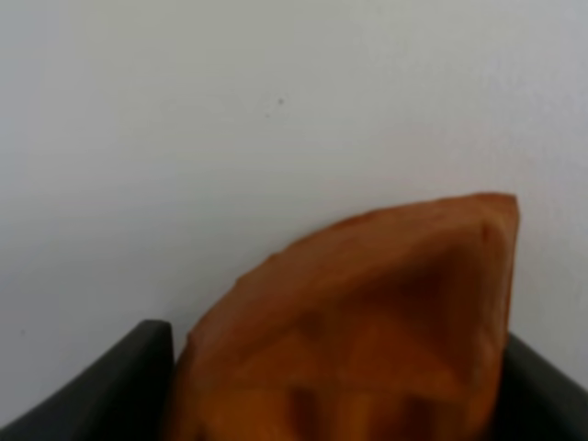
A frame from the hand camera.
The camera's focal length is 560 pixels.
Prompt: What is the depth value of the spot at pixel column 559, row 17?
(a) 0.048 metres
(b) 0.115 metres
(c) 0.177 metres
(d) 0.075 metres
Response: b

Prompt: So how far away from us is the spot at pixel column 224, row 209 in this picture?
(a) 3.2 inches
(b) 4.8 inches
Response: b

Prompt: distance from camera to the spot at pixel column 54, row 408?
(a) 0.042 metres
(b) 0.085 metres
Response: b

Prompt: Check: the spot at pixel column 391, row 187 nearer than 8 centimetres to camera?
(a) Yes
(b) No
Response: b

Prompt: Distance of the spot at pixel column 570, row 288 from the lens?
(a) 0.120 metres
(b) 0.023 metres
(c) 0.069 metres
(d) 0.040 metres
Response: a

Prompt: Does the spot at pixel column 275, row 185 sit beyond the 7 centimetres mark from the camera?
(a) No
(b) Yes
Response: b

